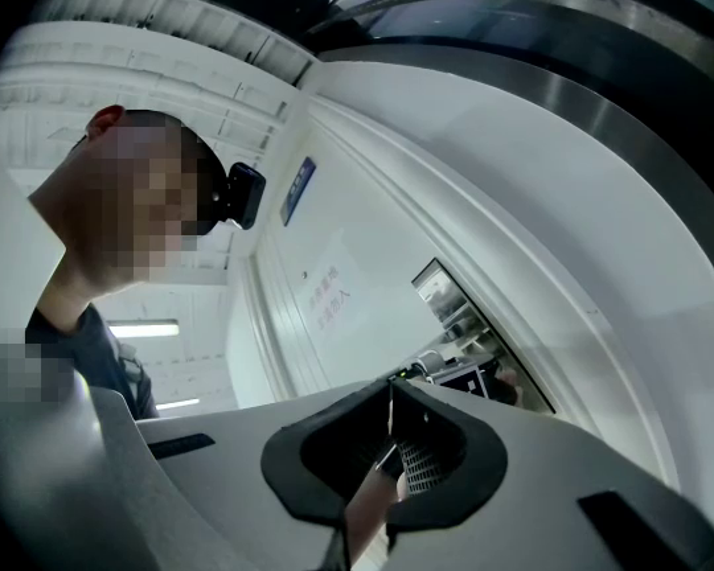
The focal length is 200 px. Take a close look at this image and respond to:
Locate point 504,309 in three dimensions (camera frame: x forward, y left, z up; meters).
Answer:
(0.228, -0.199, -0.035)

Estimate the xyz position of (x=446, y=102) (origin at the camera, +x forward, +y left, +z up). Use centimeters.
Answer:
(27.9, -16.1, 35.7)

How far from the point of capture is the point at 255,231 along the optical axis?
103.7cm

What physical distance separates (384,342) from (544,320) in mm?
310

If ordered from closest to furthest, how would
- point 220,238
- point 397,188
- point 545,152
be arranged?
1. point 545,152
2. point 397,188
3. point 220,238

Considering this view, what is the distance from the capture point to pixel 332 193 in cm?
58.2

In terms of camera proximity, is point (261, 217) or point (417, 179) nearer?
point (417, 179)

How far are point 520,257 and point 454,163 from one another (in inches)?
7.68

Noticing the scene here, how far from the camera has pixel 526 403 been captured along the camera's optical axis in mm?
212

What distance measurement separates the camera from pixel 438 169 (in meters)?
0.276

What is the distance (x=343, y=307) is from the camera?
0.531 m

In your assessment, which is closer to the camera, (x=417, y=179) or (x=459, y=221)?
(x=459, y=221)

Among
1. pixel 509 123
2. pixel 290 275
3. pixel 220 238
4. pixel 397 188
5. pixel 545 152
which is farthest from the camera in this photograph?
pixel 220 238

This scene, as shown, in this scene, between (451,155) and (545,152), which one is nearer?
(545,152)

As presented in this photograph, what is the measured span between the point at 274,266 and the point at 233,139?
94.8 centimetres

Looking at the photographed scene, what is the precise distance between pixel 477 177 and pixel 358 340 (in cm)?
42.3

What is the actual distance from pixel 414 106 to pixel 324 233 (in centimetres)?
41.3

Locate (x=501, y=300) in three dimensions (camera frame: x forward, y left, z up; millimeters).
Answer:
(229, -195, -22)

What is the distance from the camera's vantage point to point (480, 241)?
24.0 cm

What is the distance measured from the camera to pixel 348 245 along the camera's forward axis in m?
0.520

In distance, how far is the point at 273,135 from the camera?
104.6 centimetres

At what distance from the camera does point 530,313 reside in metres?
0.194

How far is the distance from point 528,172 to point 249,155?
59.61 inches
